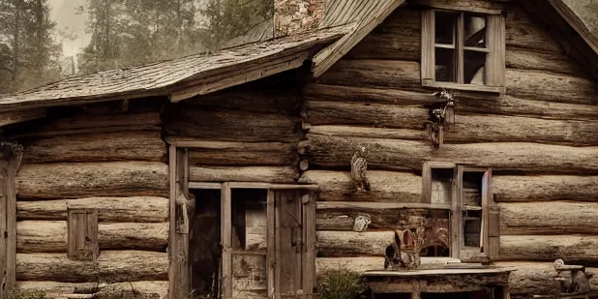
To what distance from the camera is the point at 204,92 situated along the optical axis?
12573mm

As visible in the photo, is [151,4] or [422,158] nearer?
[422,158]

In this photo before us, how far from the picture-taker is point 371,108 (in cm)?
1448

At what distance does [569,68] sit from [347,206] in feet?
17.1

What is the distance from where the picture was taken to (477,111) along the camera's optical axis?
15.3 m

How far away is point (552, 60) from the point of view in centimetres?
1603

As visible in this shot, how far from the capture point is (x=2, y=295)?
13085 millimetres

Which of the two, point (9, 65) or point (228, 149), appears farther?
point (9, 65)

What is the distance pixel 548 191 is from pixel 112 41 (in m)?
40.5

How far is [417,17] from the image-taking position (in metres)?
15.0

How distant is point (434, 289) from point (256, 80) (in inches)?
165

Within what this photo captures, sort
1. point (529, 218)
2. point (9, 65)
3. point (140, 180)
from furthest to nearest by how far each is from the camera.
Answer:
1. point (9, 65)
2. point (529, 218)
3. point (140, 180)

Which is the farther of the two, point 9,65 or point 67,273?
point 9,65

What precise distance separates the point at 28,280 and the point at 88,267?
104cm

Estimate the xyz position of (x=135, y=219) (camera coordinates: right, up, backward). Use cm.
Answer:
(-243, -104, -1296)

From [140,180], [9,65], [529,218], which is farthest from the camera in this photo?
[9,65]

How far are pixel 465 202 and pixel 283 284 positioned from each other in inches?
145

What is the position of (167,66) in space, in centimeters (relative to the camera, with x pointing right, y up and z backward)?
(-231, 146, -1523)

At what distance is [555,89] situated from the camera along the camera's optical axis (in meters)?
16.0

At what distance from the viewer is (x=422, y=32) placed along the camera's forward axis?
14892mm

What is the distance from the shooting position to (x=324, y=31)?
1507 cm

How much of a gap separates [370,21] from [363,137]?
2002 mm

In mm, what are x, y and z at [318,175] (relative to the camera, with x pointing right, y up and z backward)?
(313, -415, -13990)
